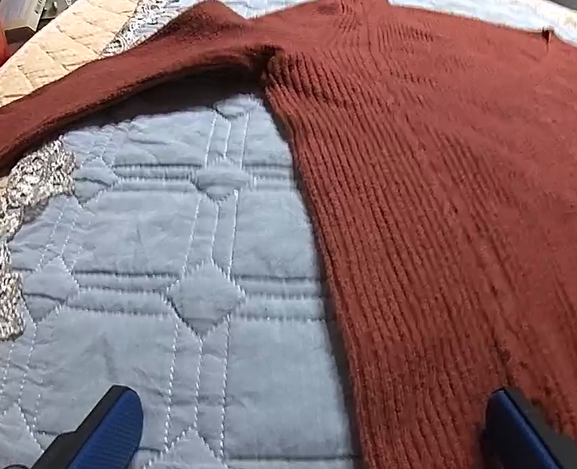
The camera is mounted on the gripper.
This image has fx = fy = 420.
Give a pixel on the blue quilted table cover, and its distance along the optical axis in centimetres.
(x=157, y=290), 14.1 centimeters
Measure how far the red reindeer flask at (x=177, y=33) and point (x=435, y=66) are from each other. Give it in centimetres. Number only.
not in the image
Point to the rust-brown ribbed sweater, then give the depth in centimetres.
(x=487, y=207), 16.0 centimeters
